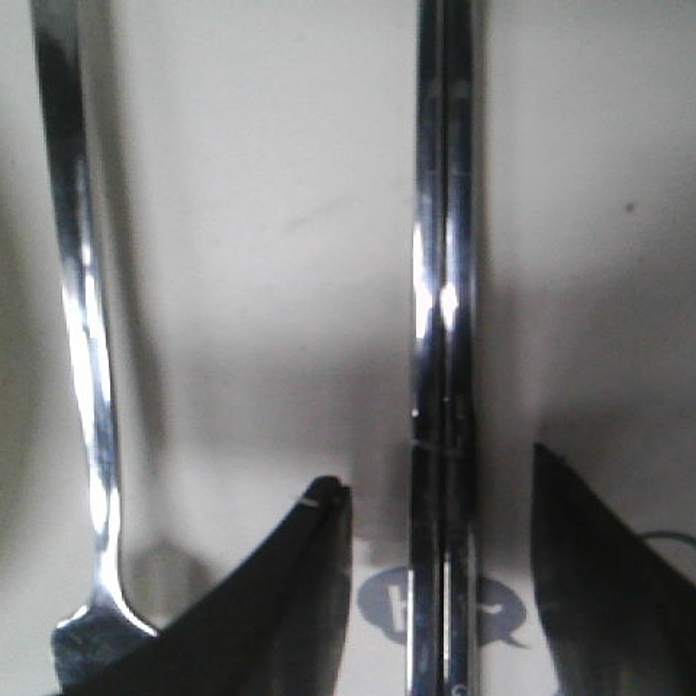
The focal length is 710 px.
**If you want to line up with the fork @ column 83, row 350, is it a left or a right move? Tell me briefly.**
Pretty sure it's left.

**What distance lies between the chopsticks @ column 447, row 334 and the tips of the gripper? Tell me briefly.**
About 3.2 cm.

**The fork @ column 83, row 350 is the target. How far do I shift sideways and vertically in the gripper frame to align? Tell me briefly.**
It's 6.5 cm left and 2.3 cm up.

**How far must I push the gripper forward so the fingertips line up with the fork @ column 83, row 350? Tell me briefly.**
Still 2.0 cm.

